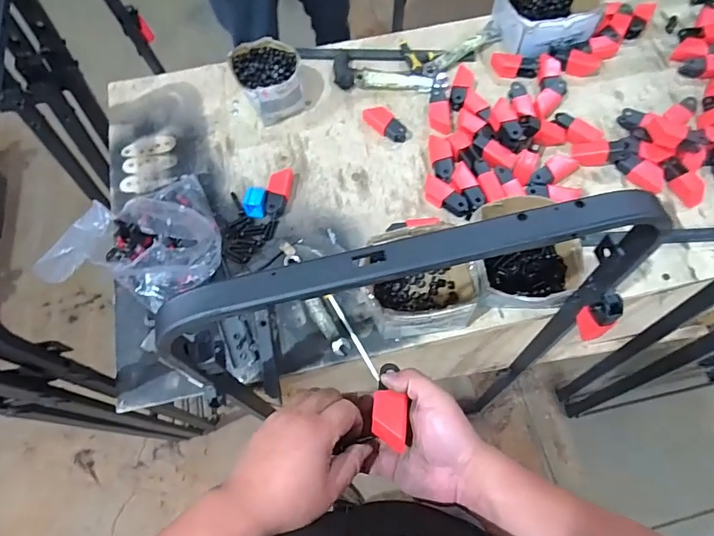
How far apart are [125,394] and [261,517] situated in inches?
15.99

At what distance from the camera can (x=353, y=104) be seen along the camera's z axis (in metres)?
0.85

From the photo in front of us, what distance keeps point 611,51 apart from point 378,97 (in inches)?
19.17

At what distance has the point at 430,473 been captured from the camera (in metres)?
0.41

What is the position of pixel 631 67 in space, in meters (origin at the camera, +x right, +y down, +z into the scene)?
(0.576, -0.420, 0.931)

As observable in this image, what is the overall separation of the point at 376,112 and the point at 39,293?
1505 millimetres

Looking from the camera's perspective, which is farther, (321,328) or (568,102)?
(568,102)

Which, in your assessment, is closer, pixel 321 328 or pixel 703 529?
pixel 321 328

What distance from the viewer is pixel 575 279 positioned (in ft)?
2.08

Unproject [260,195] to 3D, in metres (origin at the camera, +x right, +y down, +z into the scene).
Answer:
(-0.161, -0.121, 0.740)

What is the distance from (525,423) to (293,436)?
119.0 centimetres

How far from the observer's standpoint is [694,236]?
29.04 inches

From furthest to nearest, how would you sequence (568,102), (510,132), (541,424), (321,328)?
1. (541,424)
2. (568,102)
3. (510,132)
4. (321,328)

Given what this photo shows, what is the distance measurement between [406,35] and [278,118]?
321 mm

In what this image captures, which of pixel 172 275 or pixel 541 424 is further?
pixel 541 424

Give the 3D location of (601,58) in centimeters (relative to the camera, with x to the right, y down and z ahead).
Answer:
(48.7, -41.6, 88.4)

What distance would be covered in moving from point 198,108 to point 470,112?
0.51m

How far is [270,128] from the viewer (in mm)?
836

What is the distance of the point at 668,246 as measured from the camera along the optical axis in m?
0.73

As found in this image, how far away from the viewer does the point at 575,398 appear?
4.299ft

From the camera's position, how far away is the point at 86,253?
61.8 cm

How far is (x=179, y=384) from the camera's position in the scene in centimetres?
65.7

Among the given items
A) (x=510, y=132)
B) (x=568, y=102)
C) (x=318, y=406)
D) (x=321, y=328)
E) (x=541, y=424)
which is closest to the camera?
(x=318, y=406)
